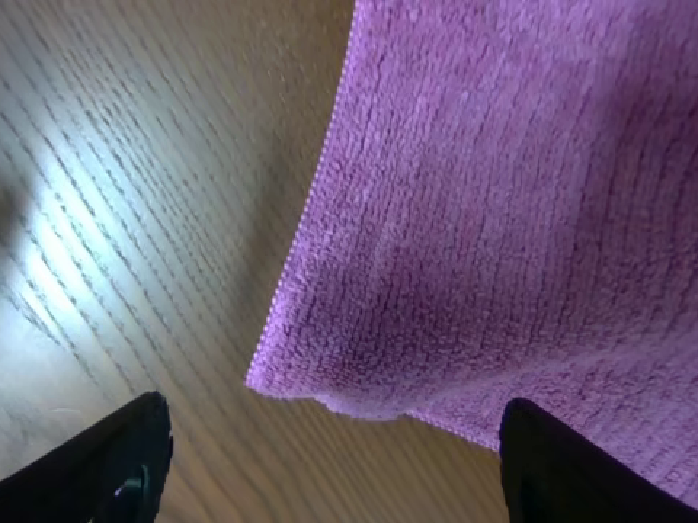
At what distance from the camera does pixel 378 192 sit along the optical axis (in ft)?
0.507

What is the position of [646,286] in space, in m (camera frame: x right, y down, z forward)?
(0.101, 0.009, 0.163)

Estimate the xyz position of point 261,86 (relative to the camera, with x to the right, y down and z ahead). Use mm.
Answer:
(-29, -59, 156)

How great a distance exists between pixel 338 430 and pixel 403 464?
31 millimetres

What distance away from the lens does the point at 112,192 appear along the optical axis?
0.160m

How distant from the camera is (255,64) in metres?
0.155

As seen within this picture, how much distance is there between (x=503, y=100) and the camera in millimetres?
153

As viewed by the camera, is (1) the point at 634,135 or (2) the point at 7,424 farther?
(2) the point at 7,424

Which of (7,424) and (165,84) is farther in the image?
(7,424)

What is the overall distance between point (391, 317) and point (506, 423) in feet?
0.229

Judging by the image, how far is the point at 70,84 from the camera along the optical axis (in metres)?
0.152

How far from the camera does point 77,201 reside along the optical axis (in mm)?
160

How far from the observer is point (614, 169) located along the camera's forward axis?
15.9 centimetres

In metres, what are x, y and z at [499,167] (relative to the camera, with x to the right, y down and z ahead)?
(0.049, -0.031, 0.157)

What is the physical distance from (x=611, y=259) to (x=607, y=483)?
119 mm

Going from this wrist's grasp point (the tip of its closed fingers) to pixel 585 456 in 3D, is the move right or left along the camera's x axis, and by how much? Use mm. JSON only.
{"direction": "right", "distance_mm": 38}

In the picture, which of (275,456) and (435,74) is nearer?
(435,74)

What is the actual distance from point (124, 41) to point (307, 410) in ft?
0.479

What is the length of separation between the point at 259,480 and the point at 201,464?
2.4 cm

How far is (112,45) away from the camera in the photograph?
0.492ft

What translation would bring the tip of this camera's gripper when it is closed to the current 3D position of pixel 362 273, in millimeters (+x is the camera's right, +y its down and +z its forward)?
(8, -30, 61)

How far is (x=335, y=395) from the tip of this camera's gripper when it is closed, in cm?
6.8

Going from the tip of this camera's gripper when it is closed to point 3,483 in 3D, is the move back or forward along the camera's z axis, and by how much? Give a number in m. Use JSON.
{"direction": "back", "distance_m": 0.036}

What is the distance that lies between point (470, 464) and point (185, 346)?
0.405ft

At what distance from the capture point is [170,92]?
6.09 inches
